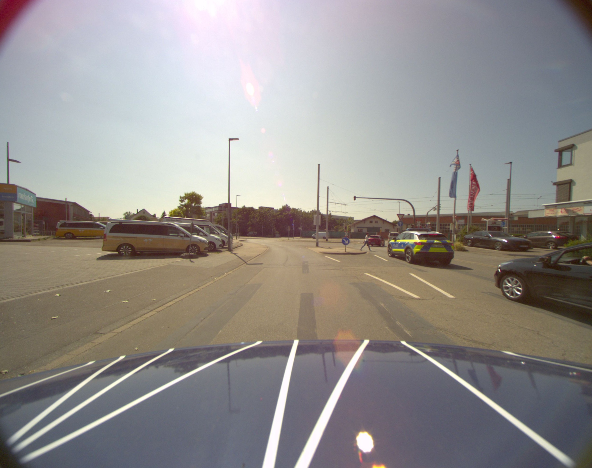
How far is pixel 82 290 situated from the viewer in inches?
221

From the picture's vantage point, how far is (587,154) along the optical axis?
19.3 m

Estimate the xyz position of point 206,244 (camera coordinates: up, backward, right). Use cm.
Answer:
(-50, -1305, -570)

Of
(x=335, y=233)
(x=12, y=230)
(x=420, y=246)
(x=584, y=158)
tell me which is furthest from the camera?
(x=335, y=233)

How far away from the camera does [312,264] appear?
35.5ft

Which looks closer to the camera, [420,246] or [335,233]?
[420,246]

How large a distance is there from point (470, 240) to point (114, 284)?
25118 millimetres

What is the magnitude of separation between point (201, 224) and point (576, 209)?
33630mm

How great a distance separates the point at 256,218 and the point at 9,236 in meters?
58.6

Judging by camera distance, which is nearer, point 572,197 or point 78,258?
point 78,258

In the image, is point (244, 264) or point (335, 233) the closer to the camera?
point (244, 264)

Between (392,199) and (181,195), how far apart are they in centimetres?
5680

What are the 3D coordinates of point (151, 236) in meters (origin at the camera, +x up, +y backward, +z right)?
(-0.03, -11.48, -8.03)

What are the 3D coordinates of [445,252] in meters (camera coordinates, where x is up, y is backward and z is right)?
(-0.71, -9.18, 6.58)

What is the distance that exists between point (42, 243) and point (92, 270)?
15.8 meters

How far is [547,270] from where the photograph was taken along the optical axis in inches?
154

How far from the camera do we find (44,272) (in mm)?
7338

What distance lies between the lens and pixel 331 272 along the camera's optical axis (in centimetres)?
886

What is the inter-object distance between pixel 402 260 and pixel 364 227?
5840 centimetres

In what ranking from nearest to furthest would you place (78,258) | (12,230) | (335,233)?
(78,258), (12,230), (335,233)

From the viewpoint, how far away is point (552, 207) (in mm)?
19854

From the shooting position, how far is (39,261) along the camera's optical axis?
9229mm

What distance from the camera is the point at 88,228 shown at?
923 inches
